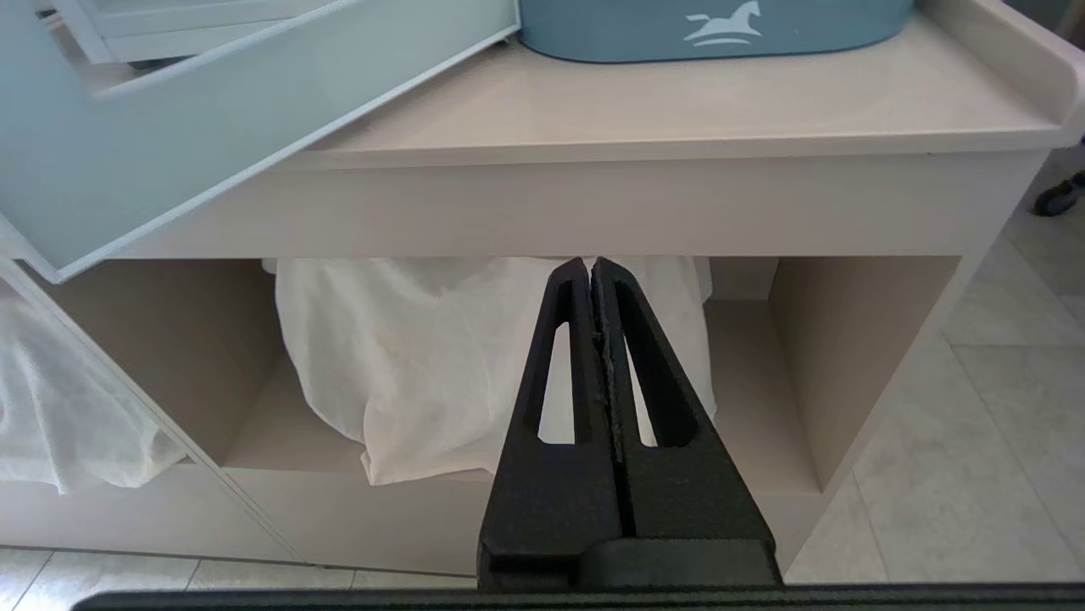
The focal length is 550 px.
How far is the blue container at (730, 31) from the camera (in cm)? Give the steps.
True size ≈ 30.0 cm
Endpoints: (522, 31), (900, 31)
Size in pixels = 900 - 522 = 378 px
Depth = focal length · true size / size in pixels = 550 · 30.0 / 378 = 43.7 cm
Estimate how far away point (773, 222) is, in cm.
39.3
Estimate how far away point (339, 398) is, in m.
0.745
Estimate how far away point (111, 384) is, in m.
0.774
